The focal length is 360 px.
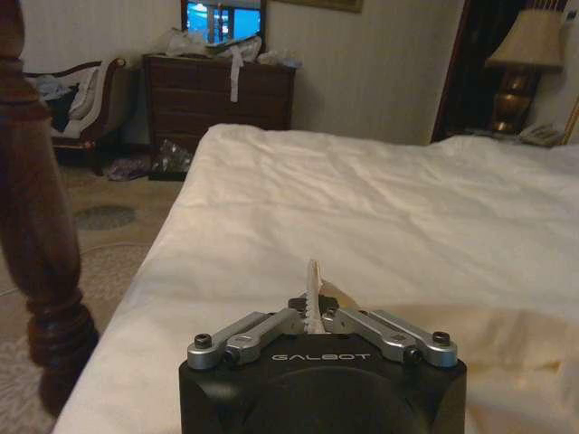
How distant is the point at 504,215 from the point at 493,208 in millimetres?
49

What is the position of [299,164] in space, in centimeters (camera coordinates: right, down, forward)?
(2.9, -18.3, 113.7)

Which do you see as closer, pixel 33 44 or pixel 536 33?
pixel 536 33

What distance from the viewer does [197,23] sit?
302.8 cm

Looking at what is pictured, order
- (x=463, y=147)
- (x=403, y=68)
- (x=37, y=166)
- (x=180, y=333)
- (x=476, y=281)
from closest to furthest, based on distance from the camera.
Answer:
1. (x=180, y=333)
2. (x=37, y=166)
3. (x=476, y=281)
4. (x=463, y=147)
5. (x=403, y=68)

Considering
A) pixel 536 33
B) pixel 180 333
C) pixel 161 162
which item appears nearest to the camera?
pixel 180 333

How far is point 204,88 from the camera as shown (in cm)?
282.6

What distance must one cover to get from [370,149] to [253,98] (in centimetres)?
171.2

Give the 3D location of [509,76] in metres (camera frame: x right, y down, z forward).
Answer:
(1.464, -0.973, 2.365)

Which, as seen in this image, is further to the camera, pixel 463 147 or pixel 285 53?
pixel 285 53

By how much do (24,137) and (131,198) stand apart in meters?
2.058

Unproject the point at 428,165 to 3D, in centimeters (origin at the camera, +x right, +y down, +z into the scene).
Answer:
(51.0, -21.0, 132.1)

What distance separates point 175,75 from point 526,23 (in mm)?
2412

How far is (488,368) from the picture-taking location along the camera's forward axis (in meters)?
0.376

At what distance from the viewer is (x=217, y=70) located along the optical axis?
2.782 meters

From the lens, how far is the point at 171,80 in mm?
2771

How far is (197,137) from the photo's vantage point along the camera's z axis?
2957mm

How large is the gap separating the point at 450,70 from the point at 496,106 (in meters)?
1.228

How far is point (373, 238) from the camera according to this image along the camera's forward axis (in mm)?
660

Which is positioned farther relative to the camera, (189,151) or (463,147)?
(189,151)

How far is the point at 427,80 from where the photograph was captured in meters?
3.550

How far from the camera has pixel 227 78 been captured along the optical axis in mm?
2817

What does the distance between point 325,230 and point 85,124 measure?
2.574 metres
